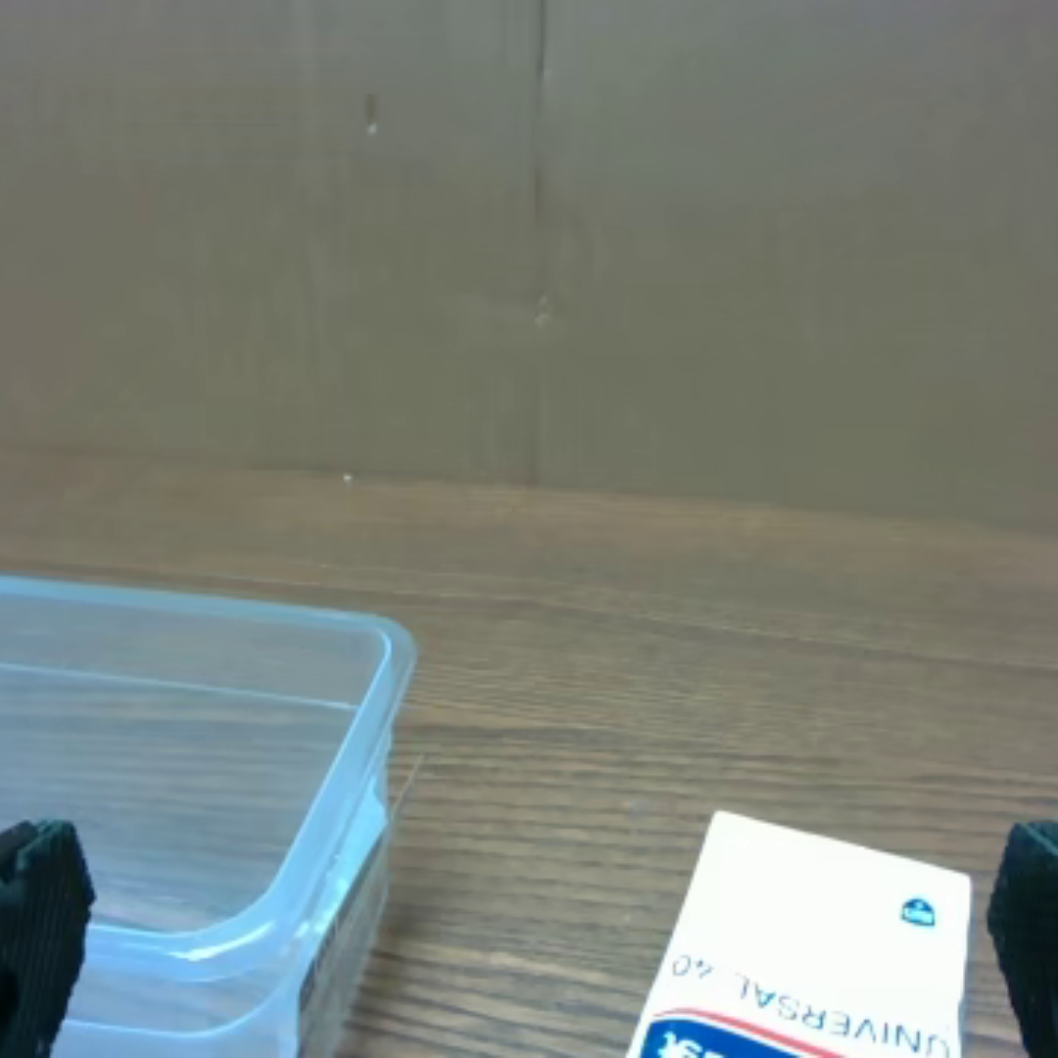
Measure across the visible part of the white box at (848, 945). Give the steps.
True size ≈ 8.1 cm
Endpoints: (673, 934), (966, 953)
Apparent size = √((966 − 673)² + (953 − 934)²) = 294 px
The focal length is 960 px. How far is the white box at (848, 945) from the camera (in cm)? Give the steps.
Depth = focal length × true size ÷ apparent size = 960 × 8.1 ÷ 294 = 26.4 cm
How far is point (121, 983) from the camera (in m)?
0.197
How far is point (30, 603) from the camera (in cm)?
31.2
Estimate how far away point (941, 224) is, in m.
0.531
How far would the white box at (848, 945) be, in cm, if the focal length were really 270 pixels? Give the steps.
Depth = focal length × true size ÷ apparent size = 270 × 8.1 ÷ 294 = 7.4 cm
